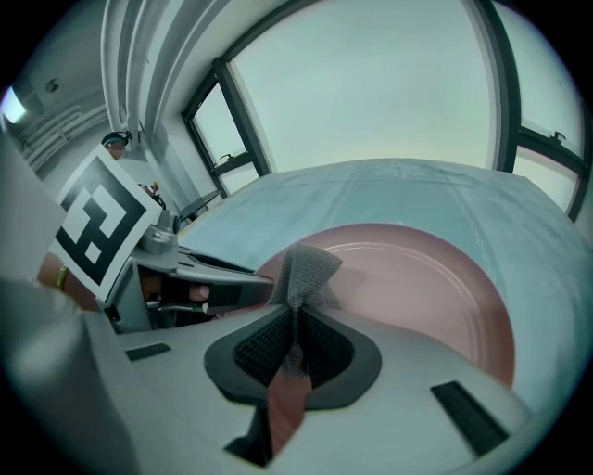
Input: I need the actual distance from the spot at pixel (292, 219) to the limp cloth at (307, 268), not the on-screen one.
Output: 201 millimetres.
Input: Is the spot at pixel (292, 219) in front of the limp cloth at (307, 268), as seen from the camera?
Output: No.
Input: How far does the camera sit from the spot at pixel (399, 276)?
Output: 129 millimetres.
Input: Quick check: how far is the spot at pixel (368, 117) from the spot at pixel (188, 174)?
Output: 1912 millimetres.
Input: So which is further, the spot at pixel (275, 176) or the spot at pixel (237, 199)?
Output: The spot at pixel (275, 176).
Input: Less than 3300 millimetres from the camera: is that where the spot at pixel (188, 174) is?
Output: Yes.
